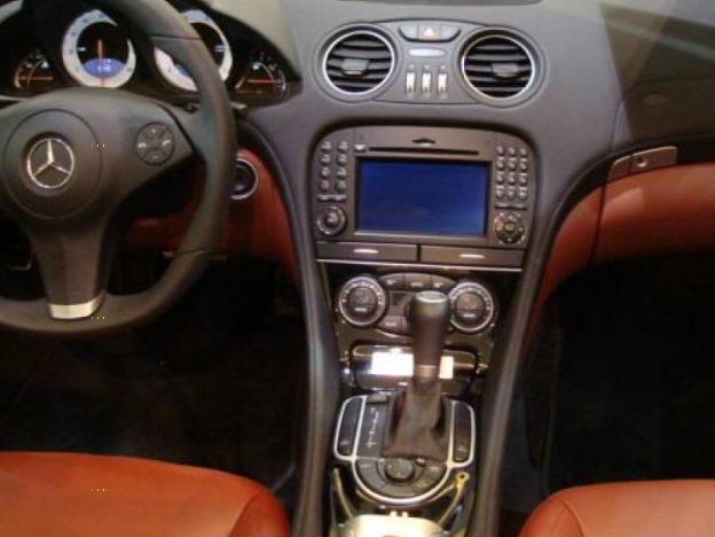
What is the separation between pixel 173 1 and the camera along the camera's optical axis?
131cm

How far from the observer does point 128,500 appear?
1.15 meters

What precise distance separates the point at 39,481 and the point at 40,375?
2.94 feet

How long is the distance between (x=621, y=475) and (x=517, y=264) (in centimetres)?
64

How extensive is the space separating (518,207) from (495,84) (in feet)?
0.61

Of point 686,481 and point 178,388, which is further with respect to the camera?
point 178,388

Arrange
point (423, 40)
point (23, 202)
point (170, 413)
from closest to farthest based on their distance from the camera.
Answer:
point (23, 202)
point (423, 40)
point (170, 413)

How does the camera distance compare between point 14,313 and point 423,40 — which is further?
point 423,40

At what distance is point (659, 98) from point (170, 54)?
73 cm

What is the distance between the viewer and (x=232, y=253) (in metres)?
1.62

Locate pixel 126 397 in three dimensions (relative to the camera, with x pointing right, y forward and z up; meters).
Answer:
(-0.50, 1.98, -0.28)

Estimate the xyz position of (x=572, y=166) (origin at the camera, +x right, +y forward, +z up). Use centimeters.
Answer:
(32, 139, 15)

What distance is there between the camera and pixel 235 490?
45.9 inches

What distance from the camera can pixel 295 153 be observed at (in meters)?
1.40

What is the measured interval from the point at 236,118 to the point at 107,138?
0.30 meters

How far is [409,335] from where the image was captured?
1421 millimetres

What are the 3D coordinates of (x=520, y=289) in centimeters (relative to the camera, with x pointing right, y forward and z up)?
(25, 141, -3)

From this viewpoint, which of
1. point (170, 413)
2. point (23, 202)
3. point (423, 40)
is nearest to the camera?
point (23, 202)

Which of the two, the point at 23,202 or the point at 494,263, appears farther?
the point at 494,263

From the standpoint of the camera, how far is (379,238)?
4.64 ft

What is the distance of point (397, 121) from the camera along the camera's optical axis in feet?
4.55

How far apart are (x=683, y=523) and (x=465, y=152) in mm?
595

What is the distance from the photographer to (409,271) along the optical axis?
1424 millimetres
